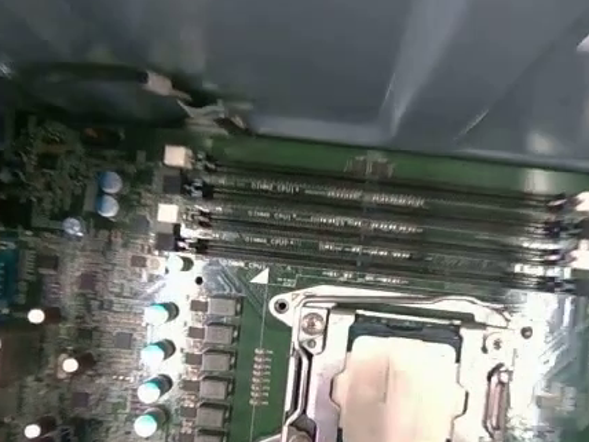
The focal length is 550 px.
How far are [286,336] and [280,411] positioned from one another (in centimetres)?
2.9

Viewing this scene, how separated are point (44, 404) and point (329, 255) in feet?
0.413

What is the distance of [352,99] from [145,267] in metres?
0.104

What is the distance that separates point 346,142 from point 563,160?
0.083m

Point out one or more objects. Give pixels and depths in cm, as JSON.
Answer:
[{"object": "cpu", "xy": [402, 395], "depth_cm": 19.7}]

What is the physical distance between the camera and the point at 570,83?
12.8cm

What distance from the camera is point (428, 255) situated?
0.207 meters

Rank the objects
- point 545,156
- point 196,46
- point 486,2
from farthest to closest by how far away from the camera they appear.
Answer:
point 545,156, point 196,46, point 486,2

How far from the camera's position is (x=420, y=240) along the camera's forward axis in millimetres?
208

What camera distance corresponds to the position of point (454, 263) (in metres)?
0.206

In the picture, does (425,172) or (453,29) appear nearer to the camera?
(453,29)

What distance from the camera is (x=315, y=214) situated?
0.695 ft

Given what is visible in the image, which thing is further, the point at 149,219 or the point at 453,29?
the point at 149,219

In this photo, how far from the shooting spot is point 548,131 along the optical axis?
17.0 centimetres

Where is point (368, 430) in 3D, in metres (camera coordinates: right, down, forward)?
(0.028, 0.079, 0.198)

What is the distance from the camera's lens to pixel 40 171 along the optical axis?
22.2 cm

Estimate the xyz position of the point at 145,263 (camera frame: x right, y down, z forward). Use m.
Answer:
(-0.058, 0.017, 0.216)

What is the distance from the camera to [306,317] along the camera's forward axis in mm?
204
